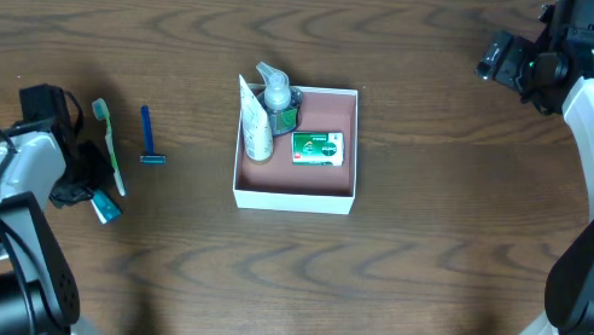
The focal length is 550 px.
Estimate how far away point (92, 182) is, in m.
0.84
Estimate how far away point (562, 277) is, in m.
0.51
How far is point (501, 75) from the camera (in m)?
0.76
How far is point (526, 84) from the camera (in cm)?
72.8
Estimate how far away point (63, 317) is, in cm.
48.3
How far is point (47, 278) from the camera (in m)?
0.47
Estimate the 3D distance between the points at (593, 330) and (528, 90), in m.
0.36
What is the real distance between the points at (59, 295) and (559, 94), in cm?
55.0
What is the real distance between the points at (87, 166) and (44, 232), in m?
0.33
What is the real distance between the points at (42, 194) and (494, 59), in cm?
61.3
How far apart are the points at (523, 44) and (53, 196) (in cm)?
70.9
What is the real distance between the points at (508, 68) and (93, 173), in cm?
62.0
